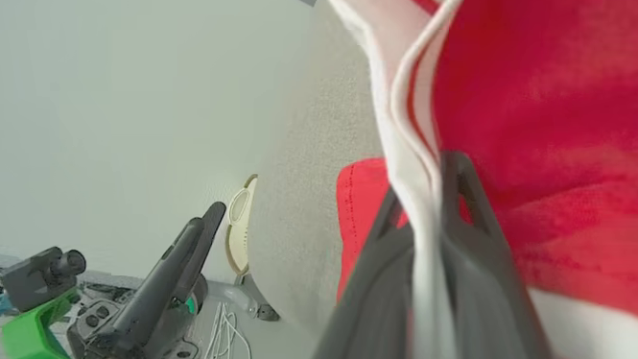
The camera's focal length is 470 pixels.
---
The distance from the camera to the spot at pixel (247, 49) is 1.42 m.
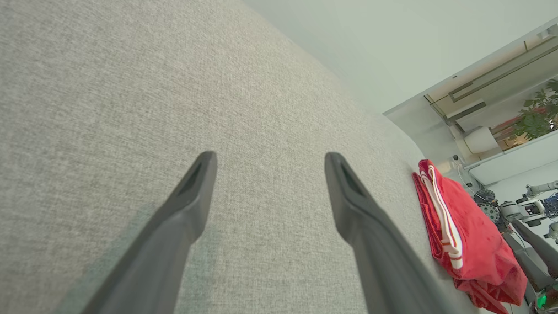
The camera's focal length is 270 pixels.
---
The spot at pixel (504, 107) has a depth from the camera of 3.50 m.
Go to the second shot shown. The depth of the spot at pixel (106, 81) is 0.13 m.
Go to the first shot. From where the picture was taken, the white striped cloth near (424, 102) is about 0.09 m away.
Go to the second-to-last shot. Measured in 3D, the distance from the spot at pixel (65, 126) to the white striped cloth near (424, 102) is 1.37 m.
